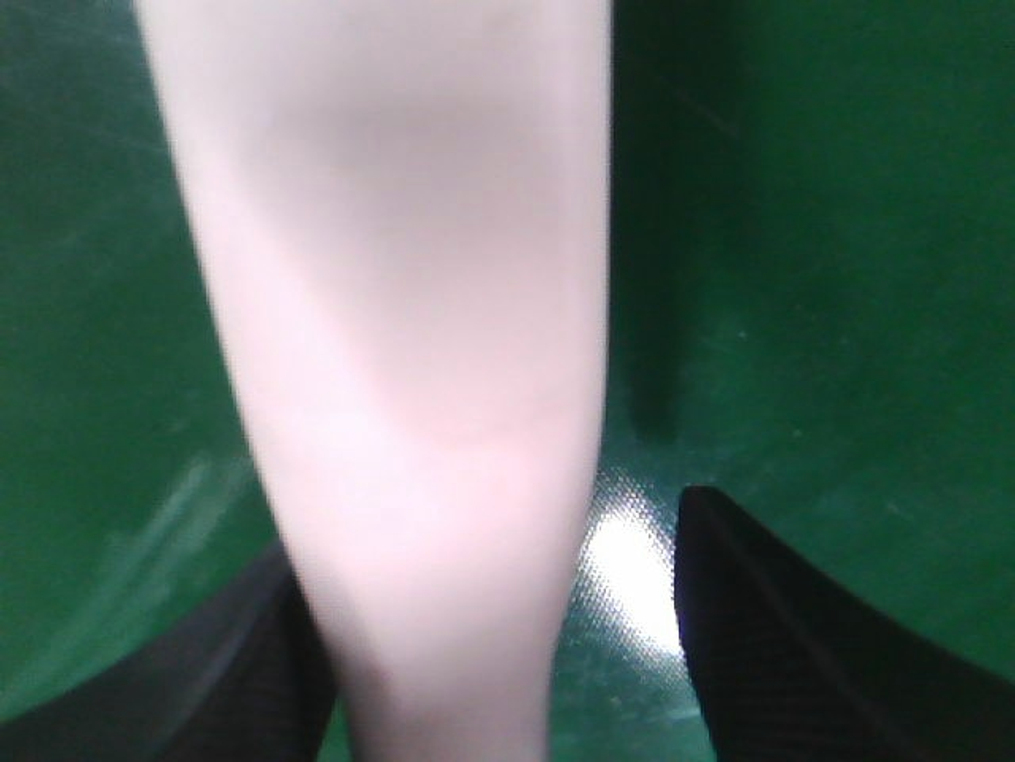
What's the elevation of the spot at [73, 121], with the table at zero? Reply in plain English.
Measured up from the table, the spot at [73, 121] is at 0.0 cm.
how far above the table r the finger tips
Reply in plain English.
To bring its tips level with the table, the hand must descend 3.4 cm.
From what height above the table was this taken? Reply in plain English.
The camera is 13.2 cm above the table.
